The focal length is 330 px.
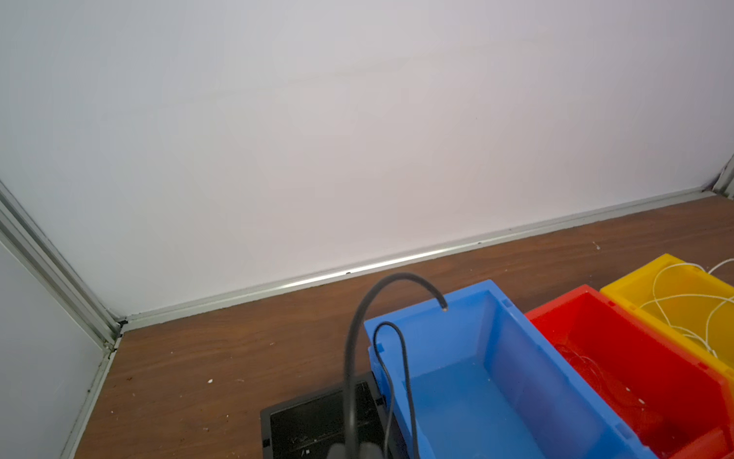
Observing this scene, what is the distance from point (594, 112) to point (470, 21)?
267 millimetres

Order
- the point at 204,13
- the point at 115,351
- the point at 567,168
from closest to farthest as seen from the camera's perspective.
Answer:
the point at 204,13, the point at 115,351, the point at 567,168

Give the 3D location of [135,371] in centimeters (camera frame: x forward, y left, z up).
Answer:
(45.2, 34.4, -19.7)

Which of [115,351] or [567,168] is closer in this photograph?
[115,351]

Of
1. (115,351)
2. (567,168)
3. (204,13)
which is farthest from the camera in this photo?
(567,168)

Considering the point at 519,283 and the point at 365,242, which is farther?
the point at 365,242

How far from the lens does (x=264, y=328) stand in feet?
1.628

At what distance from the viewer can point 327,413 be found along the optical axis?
13.18 inches

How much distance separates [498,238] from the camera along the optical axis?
63.0 centimetres

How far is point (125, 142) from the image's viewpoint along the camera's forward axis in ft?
1.396

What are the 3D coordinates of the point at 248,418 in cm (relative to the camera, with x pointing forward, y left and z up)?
(38.4, 15.0, -22.2)

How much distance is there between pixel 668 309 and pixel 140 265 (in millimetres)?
776

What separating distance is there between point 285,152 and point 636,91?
547 mm

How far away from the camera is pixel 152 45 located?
383 millimetres

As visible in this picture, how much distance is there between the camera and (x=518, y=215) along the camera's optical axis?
644 millimetres

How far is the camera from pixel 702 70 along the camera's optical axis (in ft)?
1.834

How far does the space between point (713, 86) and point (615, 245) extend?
269 mm

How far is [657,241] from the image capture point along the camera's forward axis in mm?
588

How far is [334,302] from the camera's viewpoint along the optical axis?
528mm

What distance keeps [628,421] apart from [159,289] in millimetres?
688

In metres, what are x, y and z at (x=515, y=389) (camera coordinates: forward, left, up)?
(0.353, -0.161, -0.164)

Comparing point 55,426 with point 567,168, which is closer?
point 55,426

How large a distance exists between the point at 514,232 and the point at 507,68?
10.82 inches
